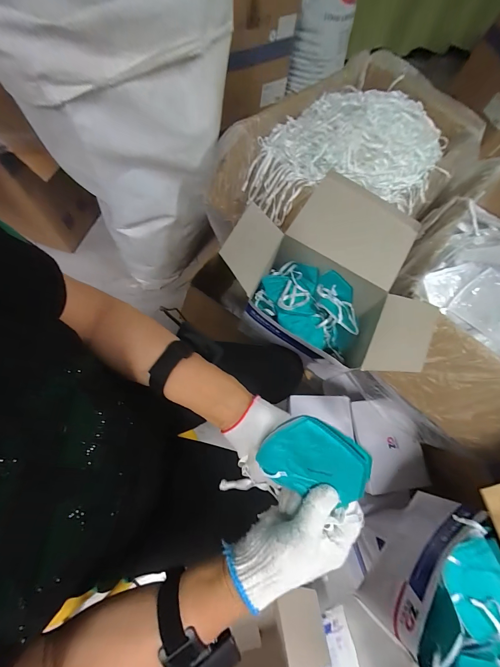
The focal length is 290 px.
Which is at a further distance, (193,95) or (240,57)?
(240,57)

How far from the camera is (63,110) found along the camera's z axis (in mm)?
582

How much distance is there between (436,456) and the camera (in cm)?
85.1

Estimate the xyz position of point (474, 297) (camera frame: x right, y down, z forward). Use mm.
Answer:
(528, -84, 683)

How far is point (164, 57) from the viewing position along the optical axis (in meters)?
0.585

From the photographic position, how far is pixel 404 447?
88.8 centimetres

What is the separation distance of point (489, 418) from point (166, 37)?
103.0cm

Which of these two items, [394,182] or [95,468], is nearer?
[95,468]

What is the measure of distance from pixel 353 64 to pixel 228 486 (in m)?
1.223

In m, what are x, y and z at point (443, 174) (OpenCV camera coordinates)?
(0.526, -0.431, 0.788)

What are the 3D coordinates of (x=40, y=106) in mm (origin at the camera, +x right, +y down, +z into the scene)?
(-414, -446, 572)

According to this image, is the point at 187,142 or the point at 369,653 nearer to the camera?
the point at 187,142

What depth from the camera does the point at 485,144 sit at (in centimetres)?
162.9

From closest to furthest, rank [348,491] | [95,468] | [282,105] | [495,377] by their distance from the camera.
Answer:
[348,491] → [95,468] → [495,377] → [282,105]

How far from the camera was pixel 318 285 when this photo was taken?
2.333 ft

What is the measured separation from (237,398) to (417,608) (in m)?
0.481

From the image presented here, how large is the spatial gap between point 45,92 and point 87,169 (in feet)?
0.518

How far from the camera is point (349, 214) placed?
0.752m

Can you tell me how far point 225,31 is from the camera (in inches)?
24.50

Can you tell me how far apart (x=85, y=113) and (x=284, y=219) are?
0.470 metres

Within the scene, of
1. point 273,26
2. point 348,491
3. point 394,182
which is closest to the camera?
point 348,491

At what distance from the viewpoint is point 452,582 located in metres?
0.471

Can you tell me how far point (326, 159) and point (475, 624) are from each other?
3.019 ft
